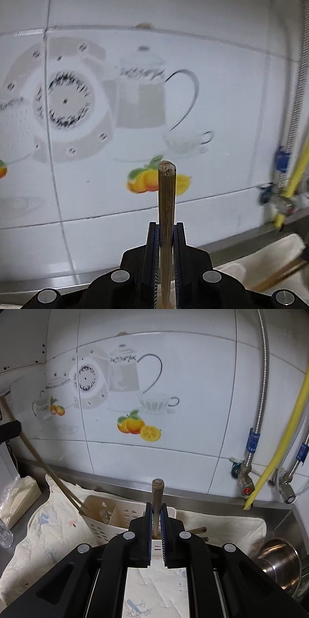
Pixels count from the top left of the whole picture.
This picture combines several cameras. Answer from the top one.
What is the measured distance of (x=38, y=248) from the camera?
307 mm

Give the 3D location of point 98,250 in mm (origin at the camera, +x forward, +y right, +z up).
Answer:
(347, -90, -150)

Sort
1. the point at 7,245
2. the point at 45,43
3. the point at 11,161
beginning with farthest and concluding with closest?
the point at 7,245 > the point at 11,161 > the point at 45,43

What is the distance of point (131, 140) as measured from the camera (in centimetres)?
30.7

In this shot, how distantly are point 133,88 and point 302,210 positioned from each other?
0.539 metres

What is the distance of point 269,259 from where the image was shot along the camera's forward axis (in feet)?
1.553

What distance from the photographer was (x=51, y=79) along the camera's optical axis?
0.802 feet

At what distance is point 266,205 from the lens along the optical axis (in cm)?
46.8

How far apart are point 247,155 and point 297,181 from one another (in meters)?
0.167

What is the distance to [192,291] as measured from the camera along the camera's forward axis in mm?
69

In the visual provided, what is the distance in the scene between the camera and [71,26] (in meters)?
0.231

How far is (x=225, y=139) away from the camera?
36.3cm

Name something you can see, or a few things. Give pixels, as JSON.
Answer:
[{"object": "wooden utensil handle", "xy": [166, 206]}]

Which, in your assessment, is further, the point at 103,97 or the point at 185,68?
the point at 185,68

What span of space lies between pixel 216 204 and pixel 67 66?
0.324 m

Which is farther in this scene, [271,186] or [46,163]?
[271,186]

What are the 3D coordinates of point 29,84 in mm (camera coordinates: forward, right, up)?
(236, -143, 82)

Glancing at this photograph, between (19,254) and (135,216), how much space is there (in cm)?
19.6
